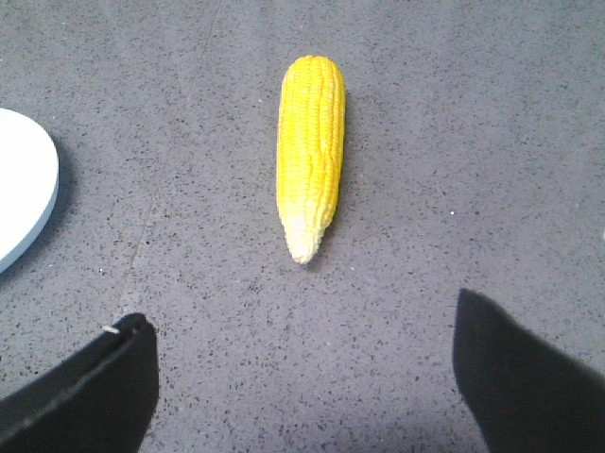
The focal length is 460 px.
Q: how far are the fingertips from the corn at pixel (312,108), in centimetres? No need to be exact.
Approximately 25 centimetres.
